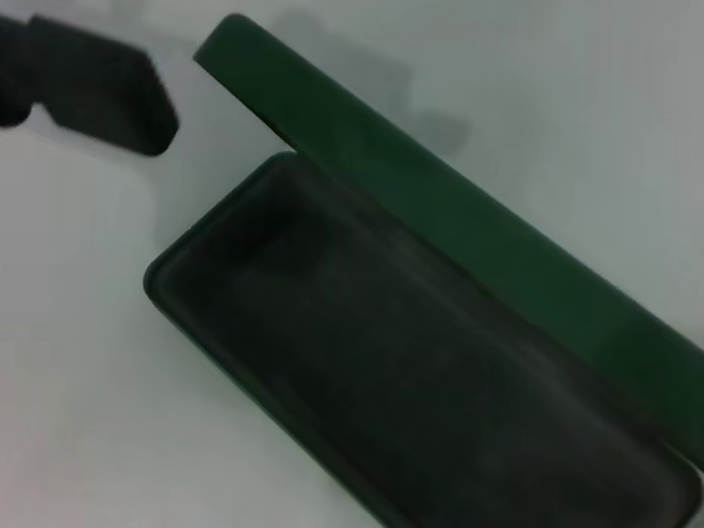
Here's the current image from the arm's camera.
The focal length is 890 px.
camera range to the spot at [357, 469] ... 25 centimetres
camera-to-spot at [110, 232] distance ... 29 centimetres
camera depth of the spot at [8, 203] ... 30 centimetres
